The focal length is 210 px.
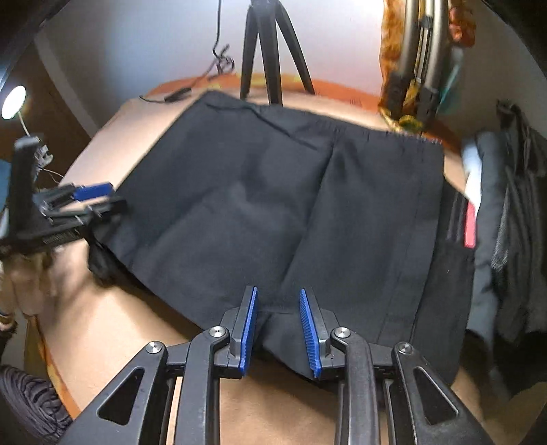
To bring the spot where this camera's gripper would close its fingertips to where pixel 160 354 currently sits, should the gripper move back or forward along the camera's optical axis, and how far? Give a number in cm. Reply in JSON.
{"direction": "back", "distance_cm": 6.9}

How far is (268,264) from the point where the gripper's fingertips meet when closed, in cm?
2.0

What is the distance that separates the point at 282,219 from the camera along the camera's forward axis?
147 millimetres

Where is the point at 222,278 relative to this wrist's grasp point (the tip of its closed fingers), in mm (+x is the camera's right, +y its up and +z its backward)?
(-35, 9, -5)

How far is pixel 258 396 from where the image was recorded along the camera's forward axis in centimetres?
10.6

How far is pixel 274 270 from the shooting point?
0.438 ft

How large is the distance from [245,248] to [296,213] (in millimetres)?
43

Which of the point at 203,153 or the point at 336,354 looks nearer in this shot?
the point at 336,354

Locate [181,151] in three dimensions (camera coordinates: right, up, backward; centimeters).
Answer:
(-9.8, 8.9, -19.7)

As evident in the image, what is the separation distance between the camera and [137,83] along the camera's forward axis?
48.0cm

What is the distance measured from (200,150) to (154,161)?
6.1 centimetres

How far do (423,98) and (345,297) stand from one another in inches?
9.09

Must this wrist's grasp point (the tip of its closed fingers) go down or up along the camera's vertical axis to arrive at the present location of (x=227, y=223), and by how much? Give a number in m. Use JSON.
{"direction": "up", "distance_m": 0.045}

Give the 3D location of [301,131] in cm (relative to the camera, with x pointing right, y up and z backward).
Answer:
(2.6, 9.9, -18.4)

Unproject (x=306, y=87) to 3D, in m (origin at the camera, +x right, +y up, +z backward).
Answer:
(0.047, 0.215, -0.251)

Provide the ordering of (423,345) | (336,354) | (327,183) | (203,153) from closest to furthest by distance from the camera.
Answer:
(336,354) → (423,345) → (327,183) → (203,153)

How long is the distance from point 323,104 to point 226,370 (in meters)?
0.297

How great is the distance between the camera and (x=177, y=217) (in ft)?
0.539

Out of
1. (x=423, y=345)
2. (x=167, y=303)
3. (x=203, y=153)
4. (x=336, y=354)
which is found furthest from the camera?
(x=203, y=153)

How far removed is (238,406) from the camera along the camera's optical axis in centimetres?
10.2

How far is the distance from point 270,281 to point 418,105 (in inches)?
9.78

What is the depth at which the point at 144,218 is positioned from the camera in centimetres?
17.0

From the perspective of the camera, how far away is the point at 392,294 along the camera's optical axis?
0.113 metres

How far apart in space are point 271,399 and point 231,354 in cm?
7.0

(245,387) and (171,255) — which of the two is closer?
(245,387)

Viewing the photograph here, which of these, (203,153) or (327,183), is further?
(203,153)

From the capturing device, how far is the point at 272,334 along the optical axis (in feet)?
0.372
